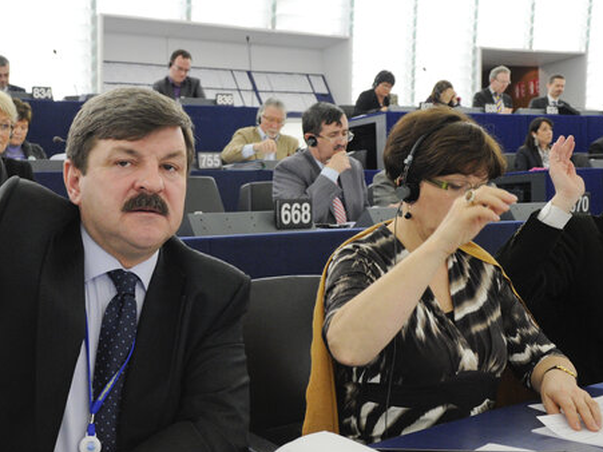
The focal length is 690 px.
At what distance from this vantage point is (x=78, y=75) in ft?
34.8

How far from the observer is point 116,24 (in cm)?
1112

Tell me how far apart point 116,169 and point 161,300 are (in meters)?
0.23

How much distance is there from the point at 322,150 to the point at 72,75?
7514mm

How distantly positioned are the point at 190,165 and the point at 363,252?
1.45 ft

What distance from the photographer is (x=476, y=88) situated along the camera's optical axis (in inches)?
538

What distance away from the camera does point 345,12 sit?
1267cm

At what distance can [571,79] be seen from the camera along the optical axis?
1481cm

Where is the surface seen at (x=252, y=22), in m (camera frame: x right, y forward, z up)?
(-0.87, 12.02, 3.55)

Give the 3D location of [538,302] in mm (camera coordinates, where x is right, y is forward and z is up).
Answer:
(704, 2141, -230)

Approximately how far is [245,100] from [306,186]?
27.3ft

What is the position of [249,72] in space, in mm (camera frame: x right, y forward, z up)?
(-962, 12628, 2803)

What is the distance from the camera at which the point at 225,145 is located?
7081mm

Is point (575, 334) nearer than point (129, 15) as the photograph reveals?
Yes

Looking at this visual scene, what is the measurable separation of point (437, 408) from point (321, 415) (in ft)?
0.78

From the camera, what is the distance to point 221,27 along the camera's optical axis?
1171 cm

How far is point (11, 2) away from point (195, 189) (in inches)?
291

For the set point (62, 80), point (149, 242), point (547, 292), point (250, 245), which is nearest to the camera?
point (149, 242)

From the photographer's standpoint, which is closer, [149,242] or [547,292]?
[149,242]

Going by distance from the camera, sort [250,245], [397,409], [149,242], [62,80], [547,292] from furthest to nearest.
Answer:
[62,80] → [250,245] → [547,292] → [397,409] → [149,242]

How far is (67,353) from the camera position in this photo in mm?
1027

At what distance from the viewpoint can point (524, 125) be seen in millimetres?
9001

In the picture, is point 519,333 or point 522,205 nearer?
point 519,333
